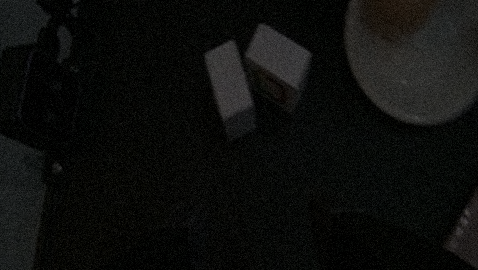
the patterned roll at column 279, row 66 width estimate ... 5.3 centimeters.
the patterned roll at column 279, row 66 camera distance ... 26.9 centimeters.
